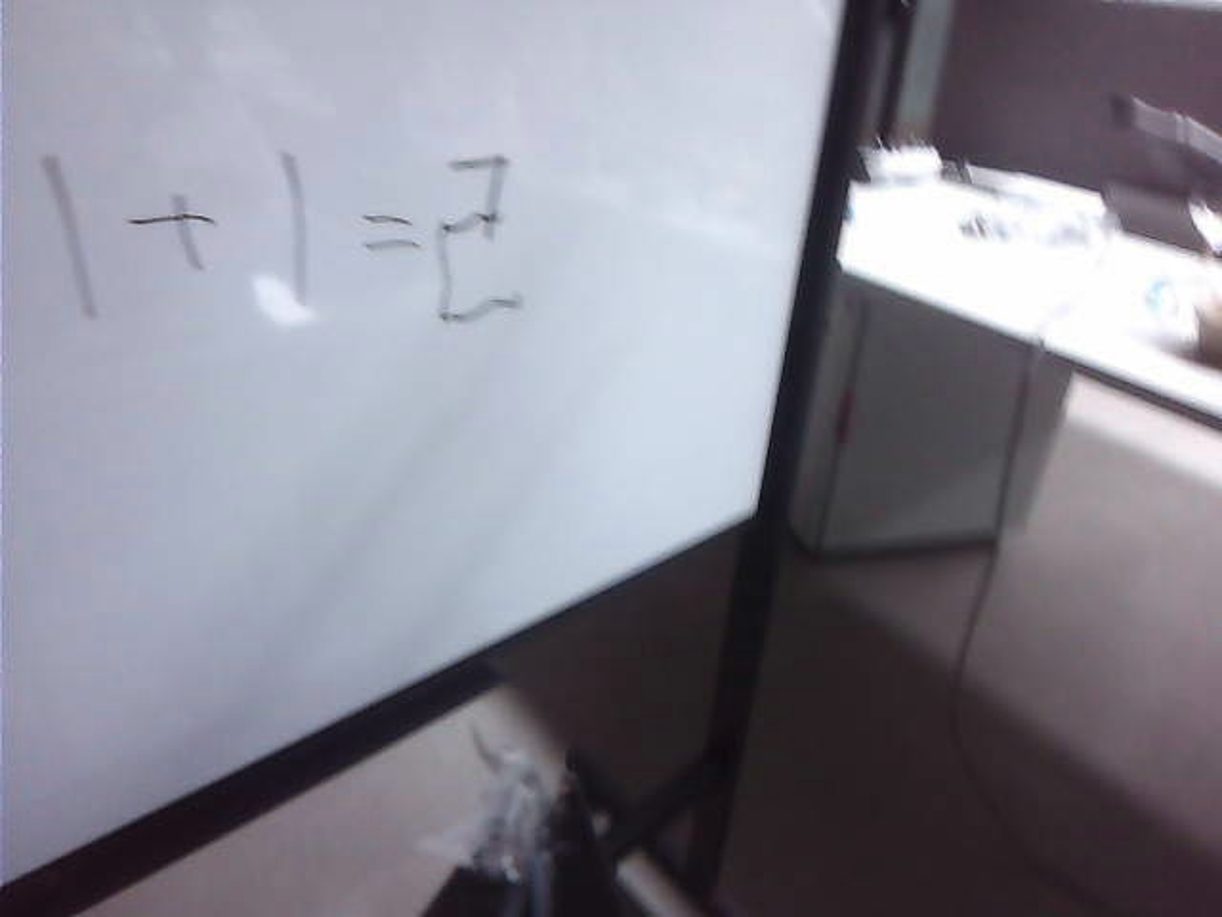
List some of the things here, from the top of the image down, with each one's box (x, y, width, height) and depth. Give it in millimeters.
1. whiteboard: [0, 0, 842, 881]; 461 mm
2. white desk: [840, 181, 382, 247]; 1156 mm
3. white cabinet: [792, 275, 277, 277]; 1782 mm

